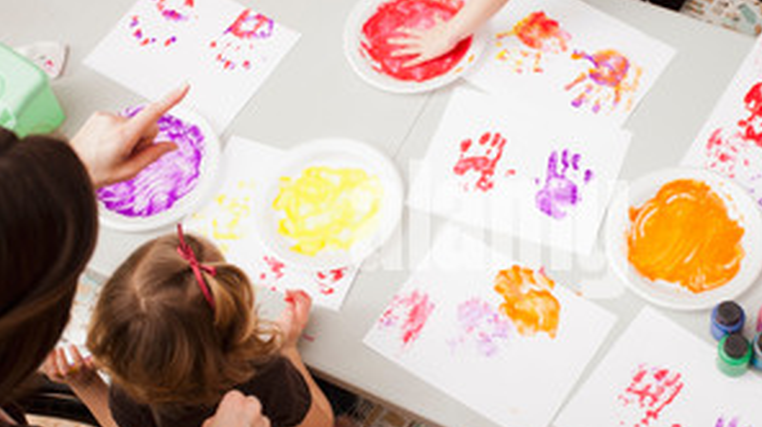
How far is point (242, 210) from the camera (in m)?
1.67
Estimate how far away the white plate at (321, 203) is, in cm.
167.1
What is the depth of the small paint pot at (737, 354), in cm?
143.7
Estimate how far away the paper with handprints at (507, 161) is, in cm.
167.3
